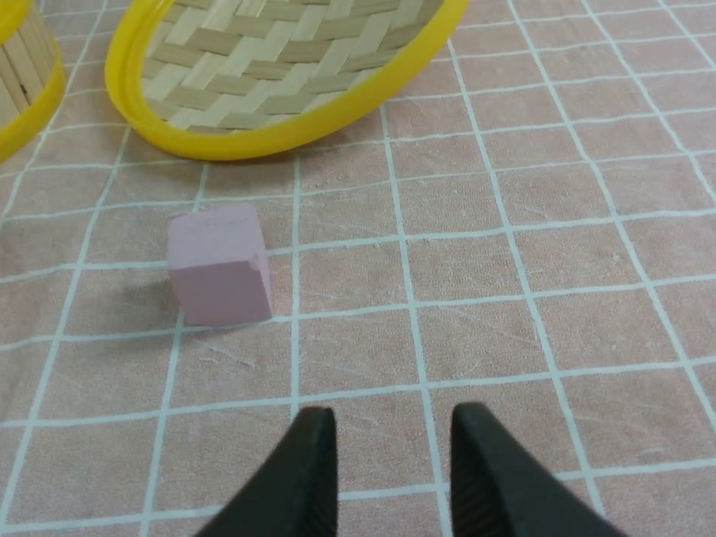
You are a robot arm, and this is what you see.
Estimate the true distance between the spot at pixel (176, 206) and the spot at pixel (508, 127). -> 0.177 m.
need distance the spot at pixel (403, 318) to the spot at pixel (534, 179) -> 0.107 m.
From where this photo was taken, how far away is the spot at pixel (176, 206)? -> 0.337 m.
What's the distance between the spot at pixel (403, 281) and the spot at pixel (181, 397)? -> 0.101 m.
